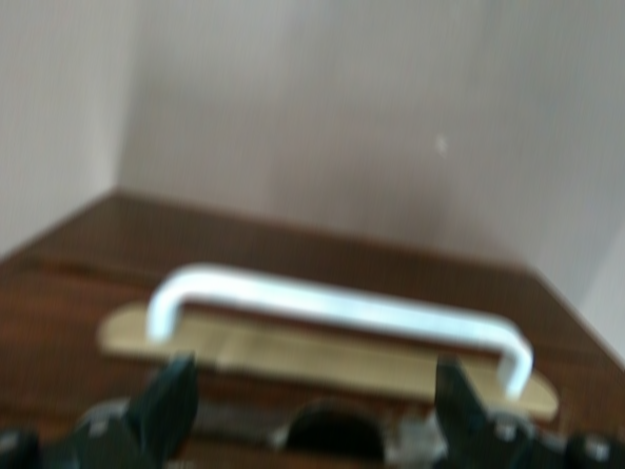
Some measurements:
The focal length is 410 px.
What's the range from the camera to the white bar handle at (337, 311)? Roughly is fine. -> 0.16 m
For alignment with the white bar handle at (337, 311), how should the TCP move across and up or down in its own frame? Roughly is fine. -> 0.01 m right, 0.03 m up
